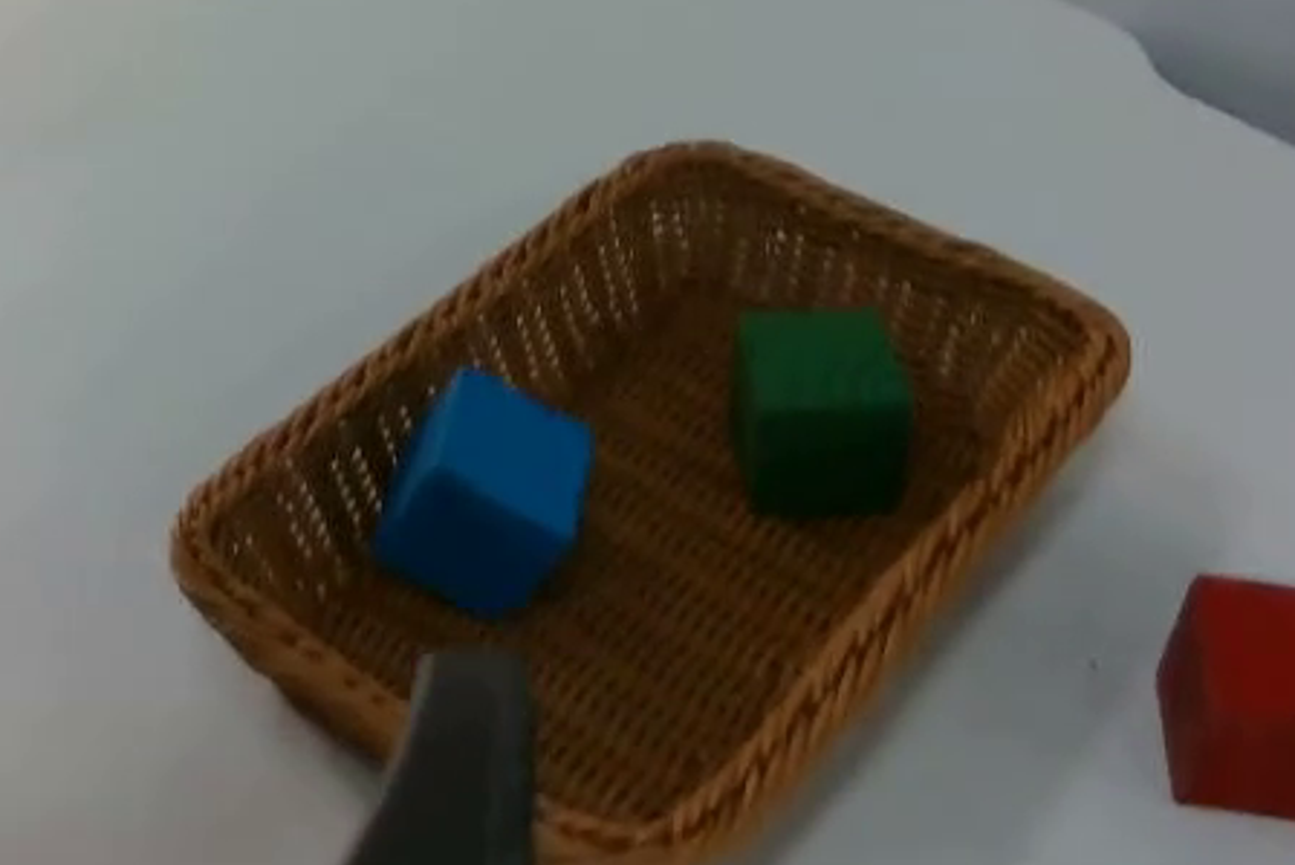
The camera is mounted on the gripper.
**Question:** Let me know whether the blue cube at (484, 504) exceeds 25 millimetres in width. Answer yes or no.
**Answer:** yes

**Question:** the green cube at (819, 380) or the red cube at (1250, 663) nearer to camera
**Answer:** the red cube

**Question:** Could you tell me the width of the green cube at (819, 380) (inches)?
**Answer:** 2.3 inches

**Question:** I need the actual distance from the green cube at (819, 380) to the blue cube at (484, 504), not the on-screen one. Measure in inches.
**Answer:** 4.9 inches

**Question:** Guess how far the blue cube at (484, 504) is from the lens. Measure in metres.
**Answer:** 0.537 metres

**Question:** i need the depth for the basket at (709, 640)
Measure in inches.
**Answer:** 22.2 inches

